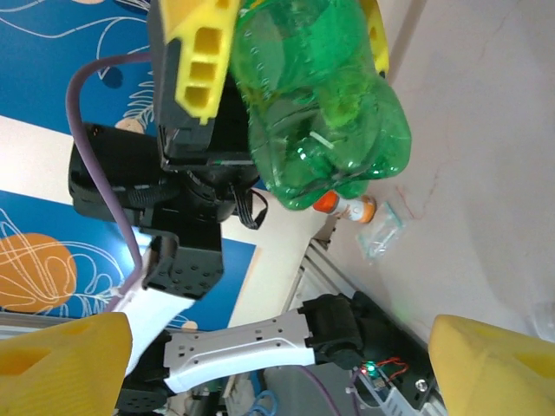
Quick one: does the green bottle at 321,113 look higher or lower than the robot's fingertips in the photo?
higher
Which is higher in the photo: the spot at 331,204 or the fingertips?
the spot at 331,204
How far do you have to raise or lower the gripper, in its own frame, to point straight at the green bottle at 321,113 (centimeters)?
up by 4.8 centimeters
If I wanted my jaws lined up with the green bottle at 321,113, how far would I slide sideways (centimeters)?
right by 1.4 centimeters
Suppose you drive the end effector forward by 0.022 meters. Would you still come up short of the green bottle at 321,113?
yes
